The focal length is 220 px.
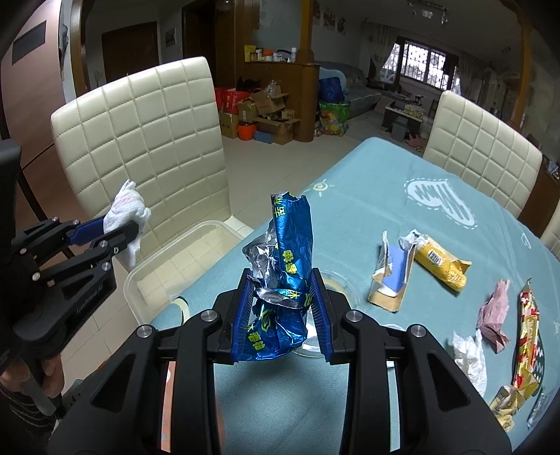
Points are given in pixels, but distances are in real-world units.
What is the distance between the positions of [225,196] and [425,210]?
0.539 meters

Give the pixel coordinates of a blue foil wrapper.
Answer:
(284, 280)

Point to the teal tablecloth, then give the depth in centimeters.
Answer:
(350, 196), 30.7 centimeters

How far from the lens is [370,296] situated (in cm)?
18.8

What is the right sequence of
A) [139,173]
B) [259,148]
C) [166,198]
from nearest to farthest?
1. [139,173]
2. [166,198]
3. [259,148]

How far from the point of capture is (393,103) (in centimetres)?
325.2

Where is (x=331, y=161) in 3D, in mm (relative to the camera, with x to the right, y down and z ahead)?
(495, -601, 1958)

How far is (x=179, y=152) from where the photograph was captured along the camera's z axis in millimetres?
460

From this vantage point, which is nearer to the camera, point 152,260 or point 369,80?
point 152,260

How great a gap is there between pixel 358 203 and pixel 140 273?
43.7 cm

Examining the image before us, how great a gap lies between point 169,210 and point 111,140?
0.248 meters

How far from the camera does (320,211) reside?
28.2cm

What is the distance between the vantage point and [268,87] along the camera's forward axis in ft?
6.217

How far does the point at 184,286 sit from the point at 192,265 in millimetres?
56

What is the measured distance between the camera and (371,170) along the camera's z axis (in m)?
0.369

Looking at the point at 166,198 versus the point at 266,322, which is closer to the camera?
the point at 266,322

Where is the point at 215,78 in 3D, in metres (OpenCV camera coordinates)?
(-0.845, -1.910, 2.270)

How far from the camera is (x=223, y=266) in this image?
22.1 cm

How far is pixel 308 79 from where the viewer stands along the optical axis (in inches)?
69.45
